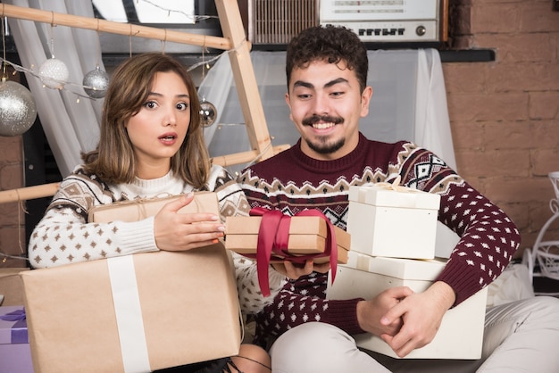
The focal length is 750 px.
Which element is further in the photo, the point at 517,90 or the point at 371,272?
the point at 517,90

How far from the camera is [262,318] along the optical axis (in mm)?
1540

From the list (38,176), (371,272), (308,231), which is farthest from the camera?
(38,176)

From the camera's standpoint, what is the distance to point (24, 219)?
2.50 meters

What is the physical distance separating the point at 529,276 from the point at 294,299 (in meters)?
1.26

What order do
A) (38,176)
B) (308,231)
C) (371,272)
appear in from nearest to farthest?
(308,231), (371,272), (38,176)

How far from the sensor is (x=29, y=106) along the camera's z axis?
1949 mm

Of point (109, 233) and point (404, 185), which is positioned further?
point (404, 185)

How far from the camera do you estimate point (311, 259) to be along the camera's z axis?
47.8 inches

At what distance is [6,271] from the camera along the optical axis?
2010mm

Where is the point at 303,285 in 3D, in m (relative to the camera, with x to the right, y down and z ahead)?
(0.05, 0.21, 1.59)

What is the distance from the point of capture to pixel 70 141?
232 centimetres

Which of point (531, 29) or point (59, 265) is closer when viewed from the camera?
point (59, 265)

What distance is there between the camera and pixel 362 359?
1312 millimetres

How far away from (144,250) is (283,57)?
1.40m

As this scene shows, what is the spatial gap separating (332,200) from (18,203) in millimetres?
1179

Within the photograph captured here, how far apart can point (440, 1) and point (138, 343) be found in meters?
1.79

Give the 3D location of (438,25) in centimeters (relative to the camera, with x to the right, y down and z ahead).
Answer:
(55, -56, 259)

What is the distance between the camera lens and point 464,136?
104 inches

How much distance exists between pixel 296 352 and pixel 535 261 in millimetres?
1688

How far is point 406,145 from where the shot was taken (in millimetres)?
1667

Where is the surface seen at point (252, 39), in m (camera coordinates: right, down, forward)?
(-0.09, -0.50, 2.56)

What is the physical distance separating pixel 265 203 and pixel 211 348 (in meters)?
0.45
